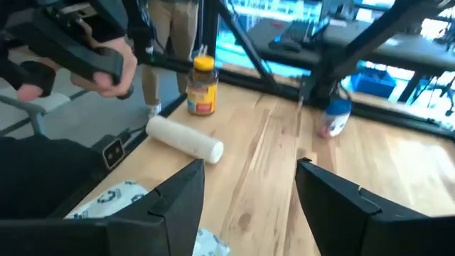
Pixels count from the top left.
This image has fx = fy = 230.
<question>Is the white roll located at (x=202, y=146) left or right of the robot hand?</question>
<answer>Left.</answer>
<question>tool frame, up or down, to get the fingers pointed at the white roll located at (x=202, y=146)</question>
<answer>Down.</answer>
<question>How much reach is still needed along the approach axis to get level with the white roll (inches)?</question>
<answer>Approx. 11.7 in.</answer>
